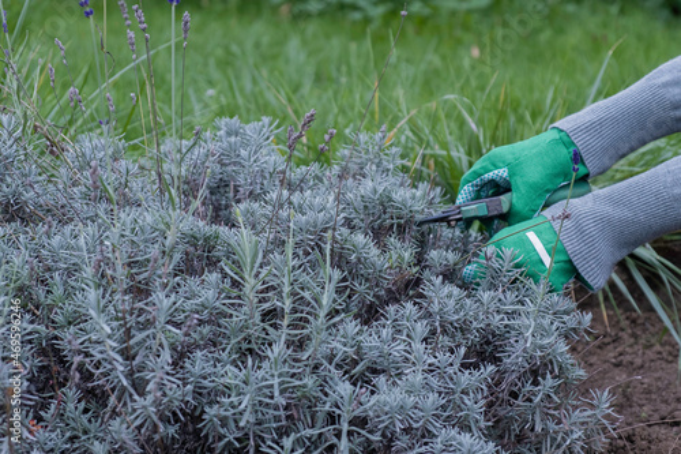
Looking through the camera, the black shear blade is about 943 mm away.
